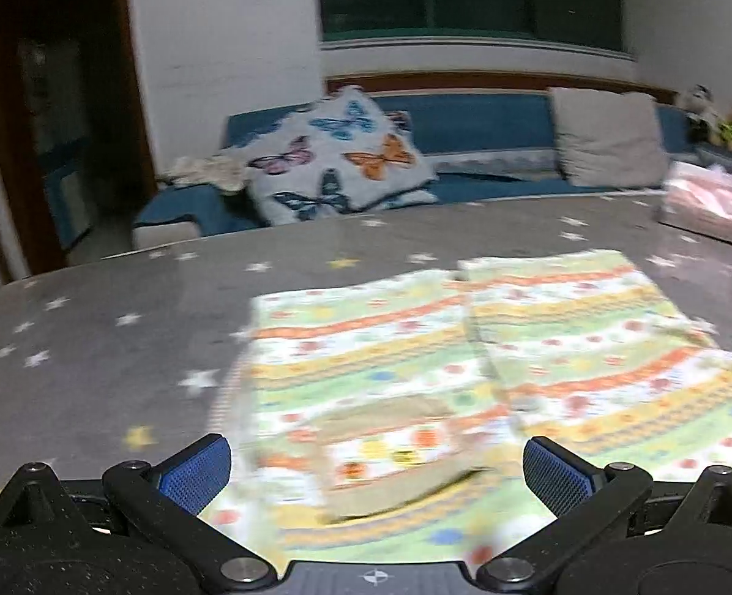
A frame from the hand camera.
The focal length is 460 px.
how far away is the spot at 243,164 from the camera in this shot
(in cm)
The spot at 243,164 sits about 149.2 cm away.

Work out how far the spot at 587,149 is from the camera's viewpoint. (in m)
Its depth is about 1.736 m.

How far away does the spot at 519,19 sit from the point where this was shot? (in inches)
That's 92.2 in.

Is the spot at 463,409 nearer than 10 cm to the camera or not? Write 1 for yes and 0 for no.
0

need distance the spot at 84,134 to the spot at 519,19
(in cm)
Estimated: 346.1 cm.

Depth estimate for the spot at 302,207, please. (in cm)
141.6 cm from the camera.

